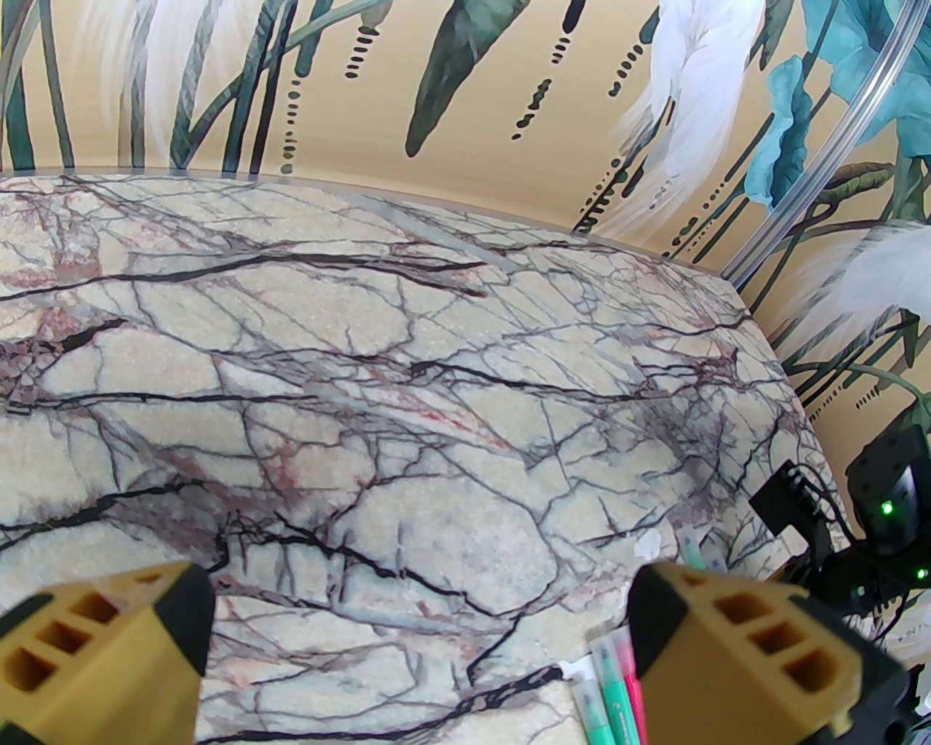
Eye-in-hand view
(1) distance from fingertips to the green pen at (622, 720)? Give it in millimeters. Roughly is fine. Answer in a sentence.
Solution: Measured at the fingertips, my distance to the green pen at (622, 720) is 256 mm.
